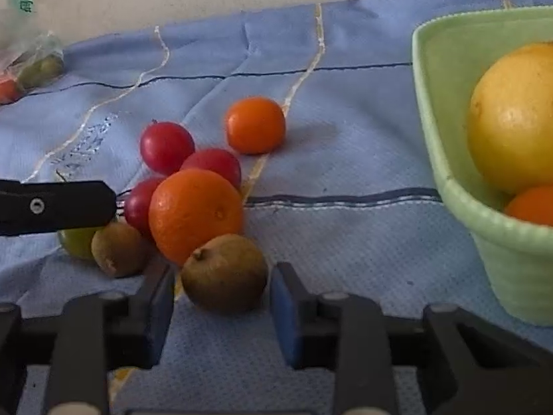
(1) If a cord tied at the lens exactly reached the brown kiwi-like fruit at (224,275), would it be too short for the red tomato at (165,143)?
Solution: Yes.
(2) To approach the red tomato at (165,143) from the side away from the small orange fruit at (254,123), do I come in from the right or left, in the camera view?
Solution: Left.
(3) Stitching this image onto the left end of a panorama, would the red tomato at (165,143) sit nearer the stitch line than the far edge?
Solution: No.
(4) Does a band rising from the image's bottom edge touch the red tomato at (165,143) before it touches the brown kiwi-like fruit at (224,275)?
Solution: No.
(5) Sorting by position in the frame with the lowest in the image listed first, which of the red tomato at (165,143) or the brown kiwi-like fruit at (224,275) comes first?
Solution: The brown kiwi-like fruit.
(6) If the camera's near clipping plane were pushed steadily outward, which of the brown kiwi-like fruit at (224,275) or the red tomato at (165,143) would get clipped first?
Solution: The brown kiwi-like fruit.
